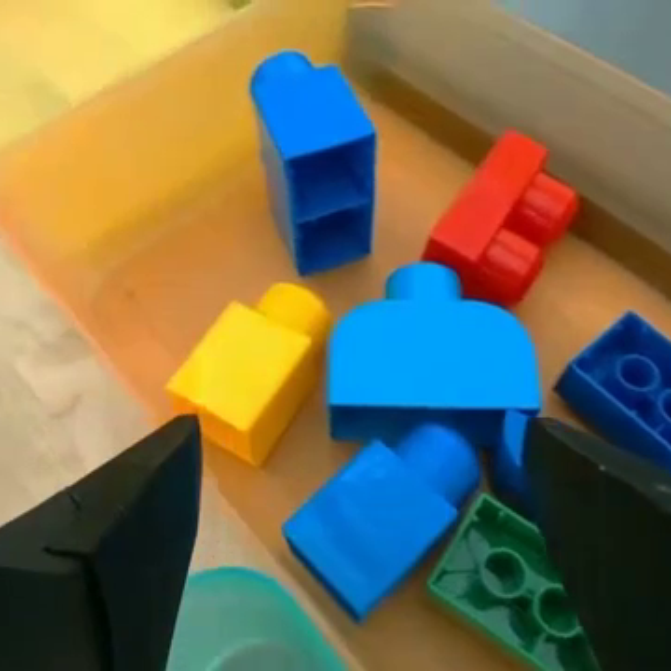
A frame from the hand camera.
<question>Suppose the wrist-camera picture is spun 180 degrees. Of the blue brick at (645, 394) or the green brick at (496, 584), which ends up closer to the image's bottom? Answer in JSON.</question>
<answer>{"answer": "the blue brick"}</answer>
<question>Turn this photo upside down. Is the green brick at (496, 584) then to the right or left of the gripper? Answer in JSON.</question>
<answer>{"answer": "left"}</answer>
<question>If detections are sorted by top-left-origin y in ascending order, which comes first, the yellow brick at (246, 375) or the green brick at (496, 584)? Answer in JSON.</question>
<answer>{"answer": "the yellow brick"}</answer>
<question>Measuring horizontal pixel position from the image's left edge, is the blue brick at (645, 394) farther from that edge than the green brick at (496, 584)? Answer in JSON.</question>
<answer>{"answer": "yes"}</answer>
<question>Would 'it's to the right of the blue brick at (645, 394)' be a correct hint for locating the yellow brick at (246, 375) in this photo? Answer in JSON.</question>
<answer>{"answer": "no"}</answer>
